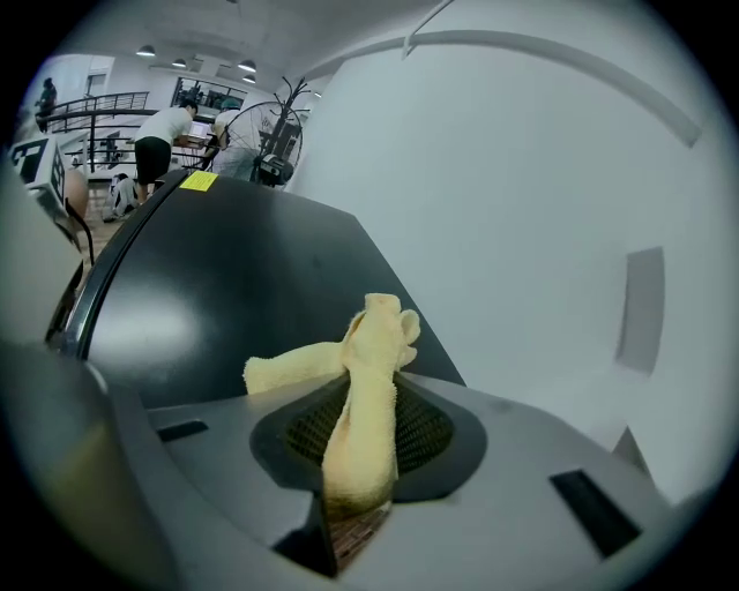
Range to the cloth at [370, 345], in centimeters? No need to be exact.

approximately 10 centimeters

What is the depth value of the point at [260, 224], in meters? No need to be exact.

approximately 0.21 meters

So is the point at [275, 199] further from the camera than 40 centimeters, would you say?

no

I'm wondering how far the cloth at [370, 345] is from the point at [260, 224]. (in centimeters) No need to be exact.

approximately 23 centimeters

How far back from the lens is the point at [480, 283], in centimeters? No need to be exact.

approximately 42 centimeters

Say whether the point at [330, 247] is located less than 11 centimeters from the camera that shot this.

no

